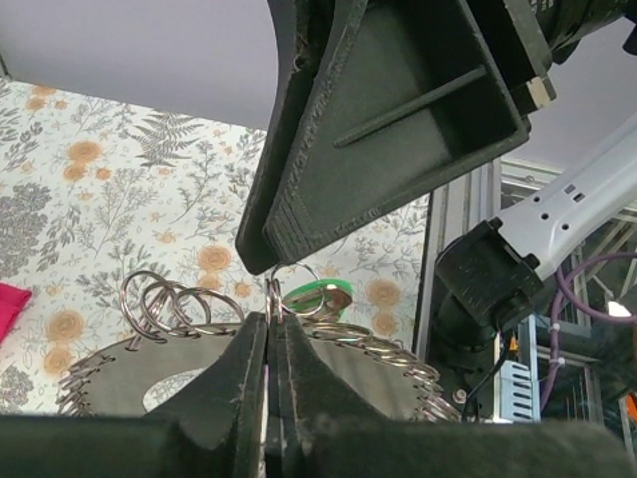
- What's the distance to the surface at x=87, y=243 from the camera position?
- 0.61 m
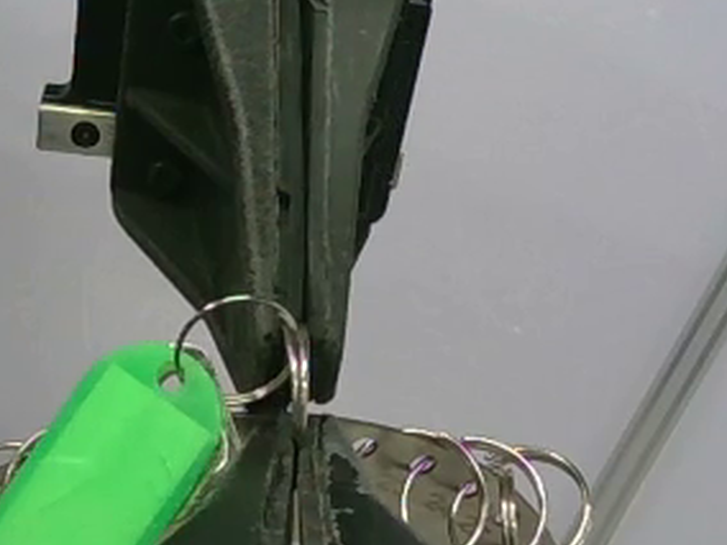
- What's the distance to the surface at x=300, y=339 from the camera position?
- 0.15 m
